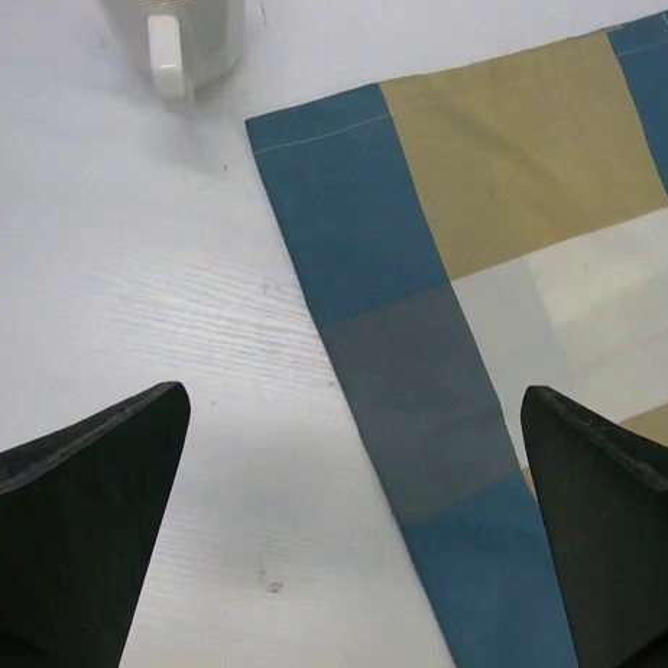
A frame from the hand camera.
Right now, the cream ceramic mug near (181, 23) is 0.233 m from the gripper tips.
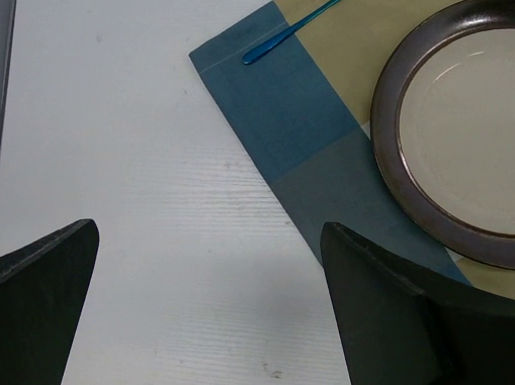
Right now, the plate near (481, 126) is 0.288 m from the gripper tips.
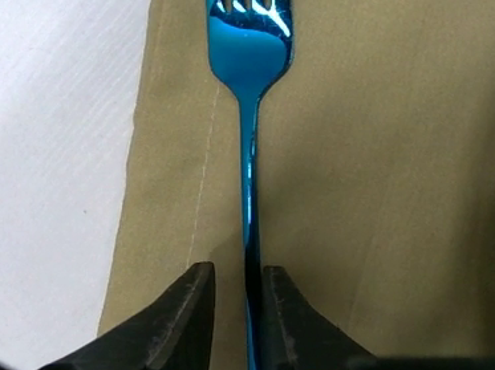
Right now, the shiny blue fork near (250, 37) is 0.066 m from the gripper tips.
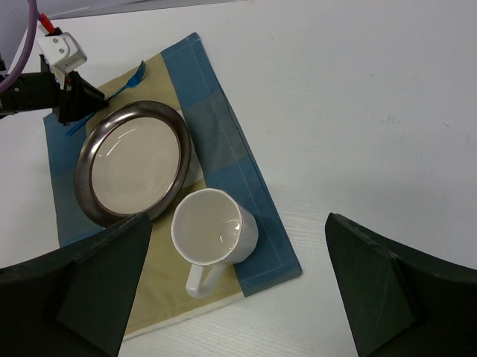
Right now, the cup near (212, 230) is 0.250 m from the gripper tips.
